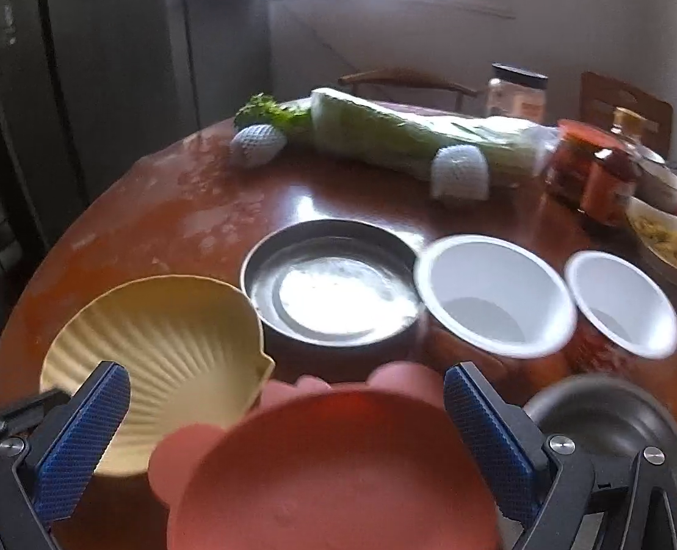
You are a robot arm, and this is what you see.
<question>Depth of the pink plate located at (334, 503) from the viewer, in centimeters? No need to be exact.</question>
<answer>Roughly 16 cm.</answer>
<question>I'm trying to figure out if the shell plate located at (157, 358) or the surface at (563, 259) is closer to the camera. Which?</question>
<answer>Pretty sure it's the shell plate located at (157, 358).</answer>
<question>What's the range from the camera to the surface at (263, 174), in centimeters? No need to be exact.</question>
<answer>Approximately 44 cm.</answer>
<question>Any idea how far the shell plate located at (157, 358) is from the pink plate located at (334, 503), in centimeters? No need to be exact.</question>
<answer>Roughly 14 cm in a straight line.</answer>
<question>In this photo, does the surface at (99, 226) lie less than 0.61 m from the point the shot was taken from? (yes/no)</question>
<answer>yes</answer>
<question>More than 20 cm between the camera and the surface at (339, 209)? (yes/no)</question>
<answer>yes</answer>
